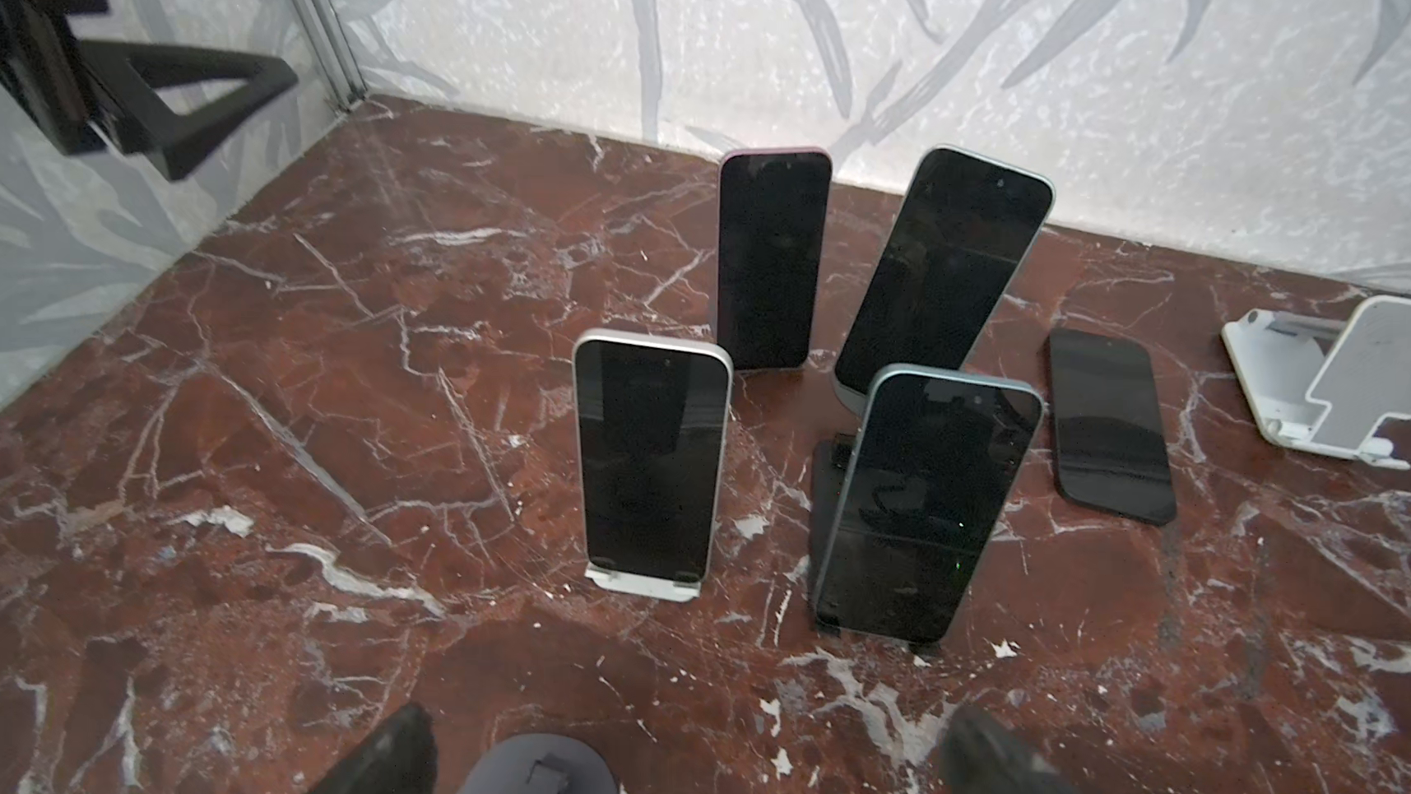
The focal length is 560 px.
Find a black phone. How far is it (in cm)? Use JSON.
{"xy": [776, 185], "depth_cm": 34.8}
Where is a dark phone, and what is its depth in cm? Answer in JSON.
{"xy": [649, 394], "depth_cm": 25.2}
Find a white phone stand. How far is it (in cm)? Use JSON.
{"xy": [1324, 401], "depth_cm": 36.9}
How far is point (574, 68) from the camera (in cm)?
60.5
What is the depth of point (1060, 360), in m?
0.43
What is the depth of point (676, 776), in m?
0.28
